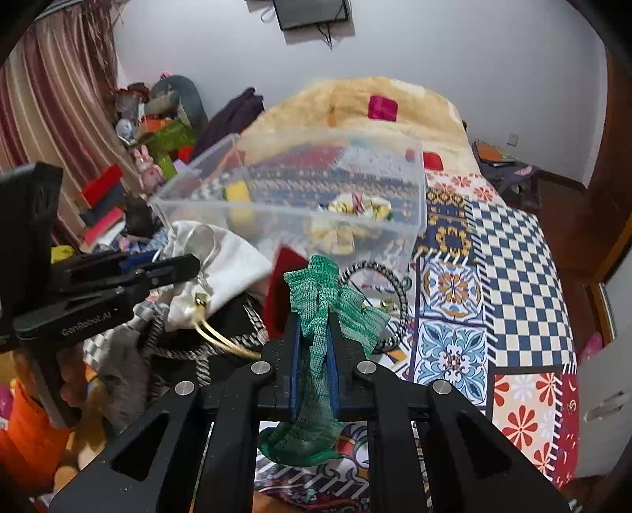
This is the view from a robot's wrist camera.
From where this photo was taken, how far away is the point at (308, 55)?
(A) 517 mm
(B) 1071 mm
B

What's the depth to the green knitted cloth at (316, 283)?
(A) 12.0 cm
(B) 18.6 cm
A

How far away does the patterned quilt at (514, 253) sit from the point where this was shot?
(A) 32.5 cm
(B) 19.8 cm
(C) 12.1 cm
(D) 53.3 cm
B

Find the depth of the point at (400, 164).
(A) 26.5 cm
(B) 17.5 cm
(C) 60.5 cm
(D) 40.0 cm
A

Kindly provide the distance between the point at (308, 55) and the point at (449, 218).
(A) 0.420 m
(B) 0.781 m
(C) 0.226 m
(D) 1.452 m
D

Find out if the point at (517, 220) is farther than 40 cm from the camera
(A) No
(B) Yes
A

